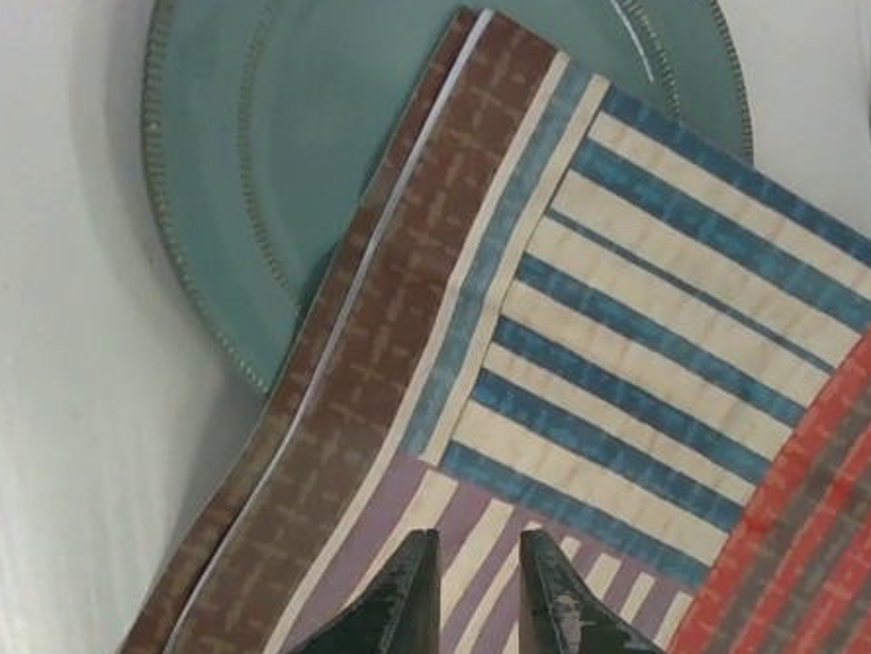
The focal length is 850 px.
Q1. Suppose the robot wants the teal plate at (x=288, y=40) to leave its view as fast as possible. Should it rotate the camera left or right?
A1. right

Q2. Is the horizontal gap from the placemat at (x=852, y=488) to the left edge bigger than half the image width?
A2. yes

